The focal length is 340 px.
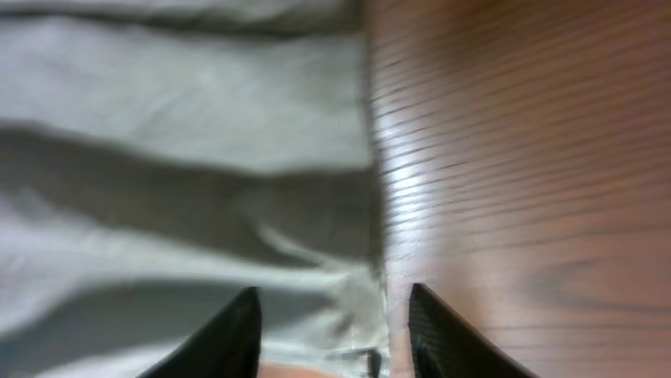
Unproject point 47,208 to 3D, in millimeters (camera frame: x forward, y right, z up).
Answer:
(200, -169, -13)

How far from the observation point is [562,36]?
114mm

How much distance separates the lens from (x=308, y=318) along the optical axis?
225mm

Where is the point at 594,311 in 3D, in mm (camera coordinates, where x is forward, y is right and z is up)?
(186, 145, -68)

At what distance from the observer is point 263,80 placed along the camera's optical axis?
138mm

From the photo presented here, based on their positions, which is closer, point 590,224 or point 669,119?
point 669,119

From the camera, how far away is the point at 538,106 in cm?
12.9

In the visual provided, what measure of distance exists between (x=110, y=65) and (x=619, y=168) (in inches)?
8.51

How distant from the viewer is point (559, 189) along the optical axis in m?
0.147

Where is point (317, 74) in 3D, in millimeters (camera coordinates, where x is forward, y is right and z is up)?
(134, -6, 44)

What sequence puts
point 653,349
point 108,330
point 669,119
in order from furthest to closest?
point 108,330 > point 653,349 > point 669,119

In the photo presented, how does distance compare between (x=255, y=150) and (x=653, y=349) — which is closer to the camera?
(x=255, y=150)

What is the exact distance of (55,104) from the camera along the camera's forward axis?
0.159 m

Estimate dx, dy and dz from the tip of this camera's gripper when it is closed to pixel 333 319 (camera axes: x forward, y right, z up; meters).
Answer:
(0.127, 0.001, -0.052)

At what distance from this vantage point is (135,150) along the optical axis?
16.7 cm

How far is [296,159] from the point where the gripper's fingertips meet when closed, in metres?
0.080

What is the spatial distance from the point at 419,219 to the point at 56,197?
0.204 metres

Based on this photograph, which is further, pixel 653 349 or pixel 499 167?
pixel 653 349

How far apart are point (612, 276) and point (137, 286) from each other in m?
0.282

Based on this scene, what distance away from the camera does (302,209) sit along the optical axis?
0.173 meters

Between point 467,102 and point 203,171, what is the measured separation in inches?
4.90

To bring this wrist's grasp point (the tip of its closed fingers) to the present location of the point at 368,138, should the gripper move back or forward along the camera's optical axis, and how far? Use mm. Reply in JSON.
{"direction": "forward", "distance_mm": 51}

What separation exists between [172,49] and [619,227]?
209 mm

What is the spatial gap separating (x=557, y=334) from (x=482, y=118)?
153 millimetres

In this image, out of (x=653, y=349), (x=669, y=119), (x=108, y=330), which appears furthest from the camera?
(x=108, y=330)

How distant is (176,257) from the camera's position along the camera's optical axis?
208mm

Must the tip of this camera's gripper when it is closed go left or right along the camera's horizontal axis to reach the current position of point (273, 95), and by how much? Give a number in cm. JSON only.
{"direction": "left", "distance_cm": 2.4}
